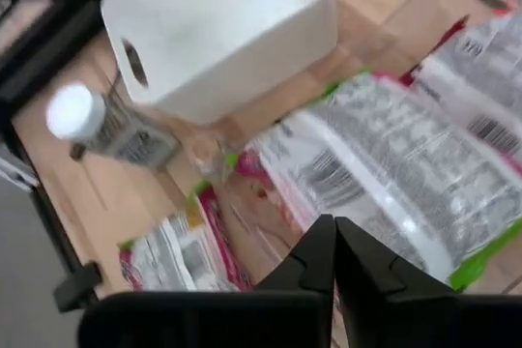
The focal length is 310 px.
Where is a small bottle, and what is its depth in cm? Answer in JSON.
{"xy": [91, 120], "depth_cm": 24.1}
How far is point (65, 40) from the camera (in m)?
0.39
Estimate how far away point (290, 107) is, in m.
0.31
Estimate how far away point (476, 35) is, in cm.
18.2
